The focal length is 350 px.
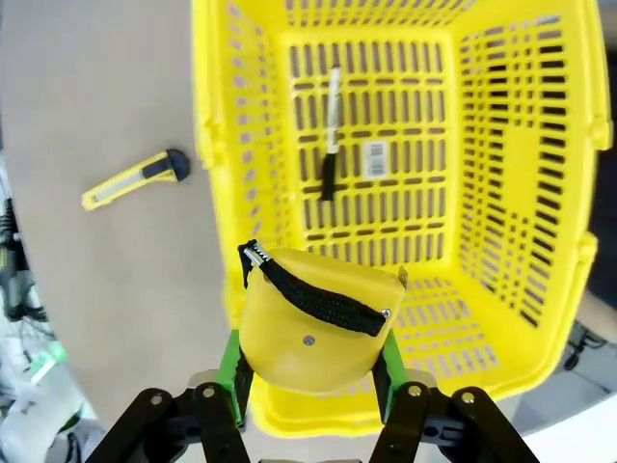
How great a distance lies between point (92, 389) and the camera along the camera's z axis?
46.6cm

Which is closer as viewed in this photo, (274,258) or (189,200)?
(274,258)

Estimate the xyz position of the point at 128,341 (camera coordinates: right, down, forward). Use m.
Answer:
(-0.253, 0.143, 0.434)

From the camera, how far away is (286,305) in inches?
4.50

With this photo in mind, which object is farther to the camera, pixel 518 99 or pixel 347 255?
pixel 347 255

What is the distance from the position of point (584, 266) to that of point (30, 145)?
0.595 metres

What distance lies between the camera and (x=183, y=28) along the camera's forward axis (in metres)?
0.307

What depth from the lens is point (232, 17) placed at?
0.178 metres

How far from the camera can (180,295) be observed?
411mm

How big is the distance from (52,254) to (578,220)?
575 mm

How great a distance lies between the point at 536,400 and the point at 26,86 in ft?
7.743

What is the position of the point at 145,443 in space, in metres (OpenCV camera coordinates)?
(-0.046, 0.057, 0.079)

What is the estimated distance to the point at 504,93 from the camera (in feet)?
0.856

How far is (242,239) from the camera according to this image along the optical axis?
0.675 ft

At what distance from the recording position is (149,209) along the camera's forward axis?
37.4 centimetres

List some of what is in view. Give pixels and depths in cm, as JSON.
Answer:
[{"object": "tape measure", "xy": [313, 333], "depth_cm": 11.7}, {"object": "basket", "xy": [204, 145], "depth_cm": 16.6}]

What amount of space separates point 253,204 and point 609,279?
0.422 m

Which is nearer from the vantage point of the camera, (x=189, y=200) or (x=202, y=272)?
(x=189, y=200)
